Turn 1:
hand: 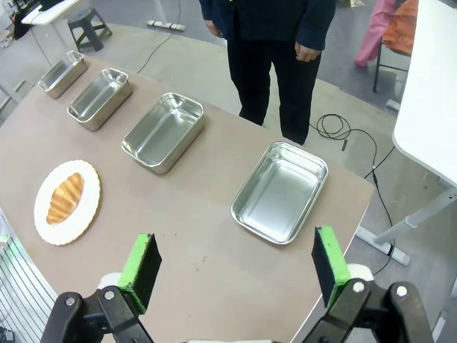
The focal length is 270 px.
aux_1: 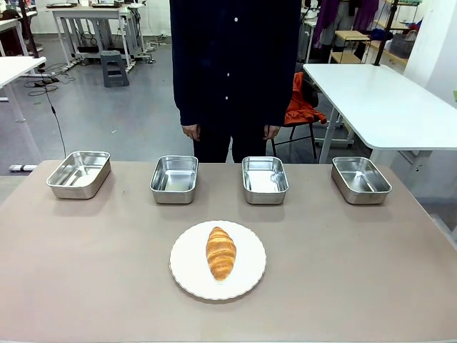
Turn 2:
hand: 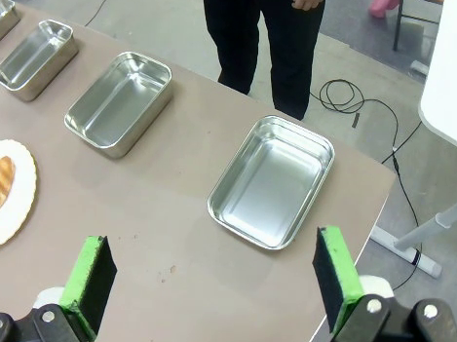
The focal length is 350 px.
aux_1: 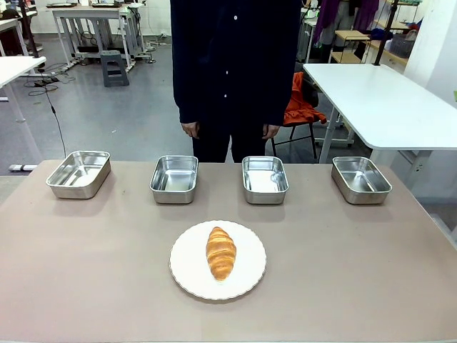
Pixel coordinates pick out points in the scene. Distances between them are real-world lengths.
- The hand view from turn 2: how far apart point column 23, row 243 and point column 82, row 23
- 200.3 centimeters.
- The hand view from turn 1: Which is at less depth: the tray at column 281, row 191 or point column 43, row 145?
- The tray at column 281, row 191.
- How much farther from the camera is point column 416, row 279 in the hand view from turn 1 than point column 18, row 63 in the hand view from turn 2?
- 43.6 centimeters.
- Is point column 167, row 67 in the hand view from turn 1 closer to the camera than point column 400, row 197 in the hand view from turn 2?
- No.
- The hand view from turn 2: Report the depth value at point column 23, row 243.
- 52.1 centimeters.
